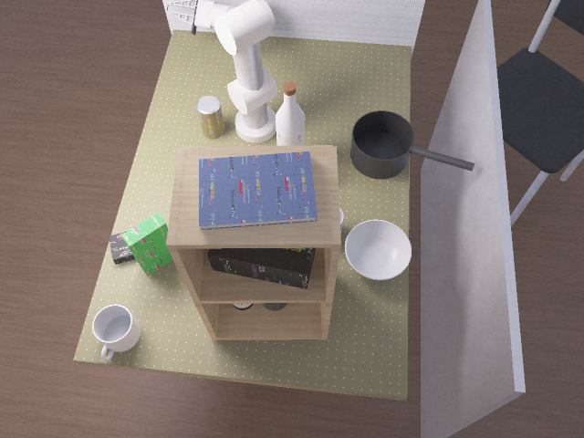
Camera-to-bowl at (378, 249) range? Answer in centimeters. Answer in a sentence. Seen from the camera, the bowl at (378, 249) lies at a depth of 143 centimeters.
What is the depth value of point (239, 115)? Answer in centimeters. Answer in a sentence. Point (239, 115) lies at roughly 161 centimeters from the camera.
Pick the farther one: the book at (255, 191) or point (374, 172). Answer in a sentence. Between the book at (255, 191) and point (374, 172), the object deeper in the scene is point (374, 172).
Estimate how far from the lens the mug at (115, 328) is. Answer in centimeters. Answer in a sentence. From the viewpoint of this photo, the mug at (115, 328) is 134 centimeters away.
